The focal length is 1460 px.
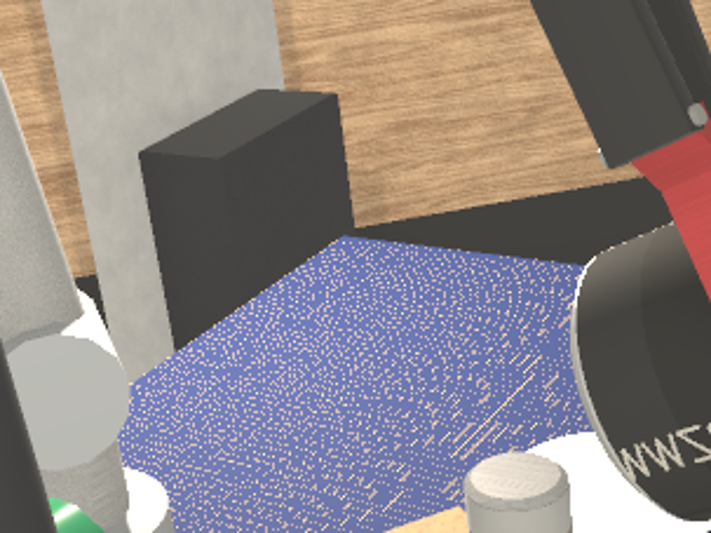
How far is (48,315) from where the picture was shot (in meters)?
0.864

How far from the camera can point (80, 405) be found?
87.1cm

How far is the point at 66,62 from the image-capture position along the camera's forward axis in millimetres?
2361

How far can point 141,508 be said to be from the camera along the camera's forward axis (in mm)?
944

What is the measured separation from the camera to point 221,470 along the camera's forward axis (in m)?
1.046

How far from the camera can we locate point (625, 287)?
359 millimetres

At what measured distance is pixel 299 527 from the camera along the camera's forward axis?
3.173 feet
